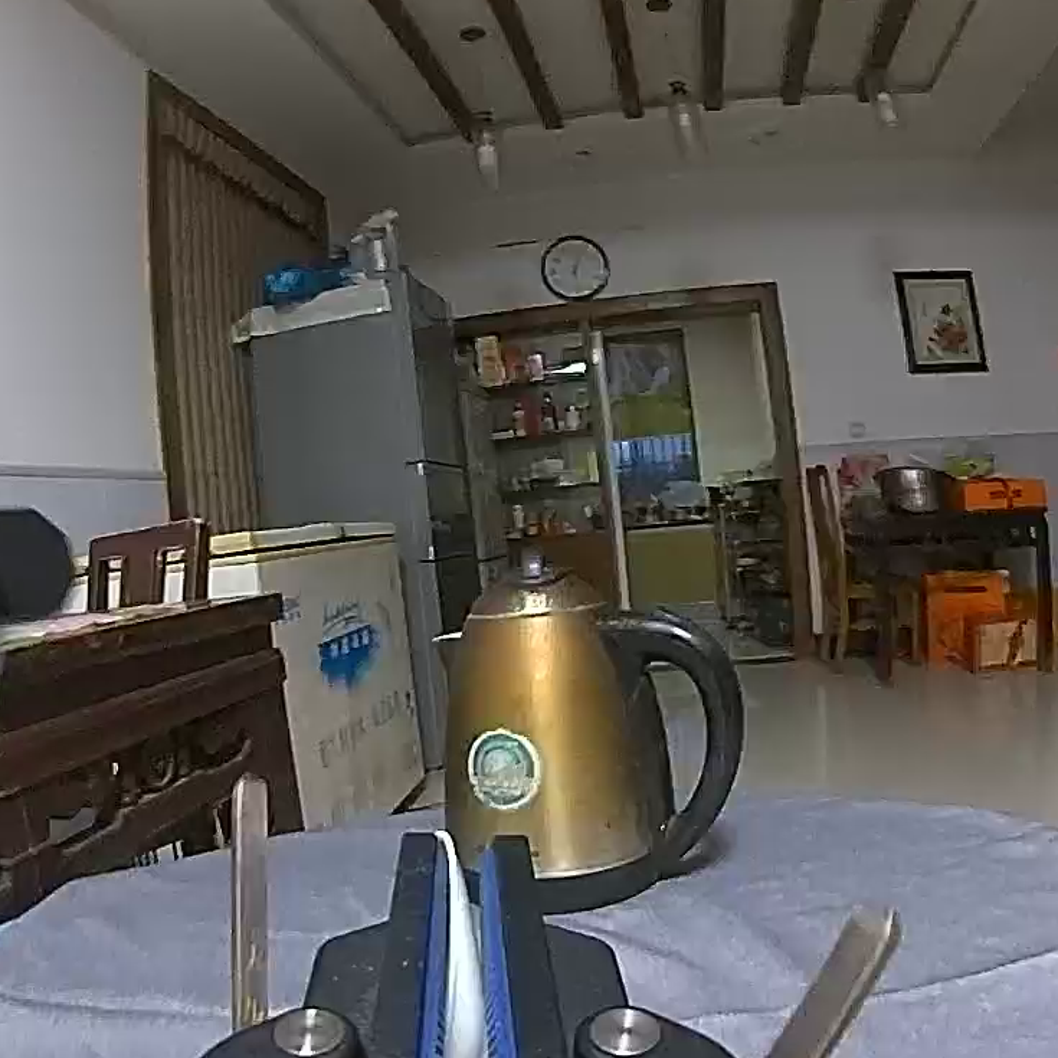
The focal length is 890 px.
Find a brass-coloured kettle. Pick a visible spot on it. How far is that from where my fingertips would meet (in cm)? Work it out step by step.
Where the fingertips would meet: pixel (460, 870), depth: about 12.9 cm
Brass-coloured kettle: pixel (553, 713), depth: about 55.8 cm
Ahead = object depth - fingertip depth = 55.8 - 12.9 = 42.9 cm
Right of the fingertips: about 6.2 cm
Down from the fingertips: about 1.8 cm
Distance = sqrt(ahead^2 + right^2 + down^2) = sqrt(42.9^2 + 6.2^2 + 1.8^2) = 43.4 cm
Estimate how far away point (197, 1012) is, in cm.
45.2
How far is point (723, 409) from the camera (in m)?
4.65
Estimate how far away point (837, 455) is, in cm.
428.3
